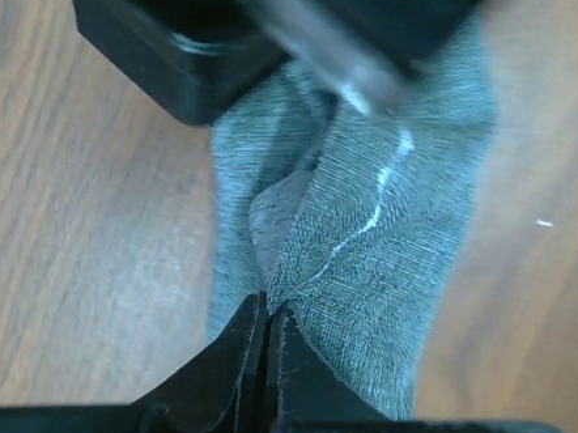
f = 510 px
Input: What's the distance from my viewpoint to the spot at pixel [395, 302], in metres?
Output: 0.145 m
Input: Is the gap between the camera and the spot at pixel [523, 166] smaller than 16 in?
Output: yes
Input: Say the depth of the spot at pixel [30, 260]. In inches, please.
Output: 7.4 in
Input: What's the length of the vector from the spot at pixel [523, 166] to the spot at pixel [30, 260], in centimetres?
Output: 18.3 cm
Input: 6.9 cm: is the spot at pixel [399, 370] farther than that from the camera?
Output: yes
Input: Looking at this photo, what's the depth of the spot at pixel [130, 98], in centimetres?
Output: 18.0 cm
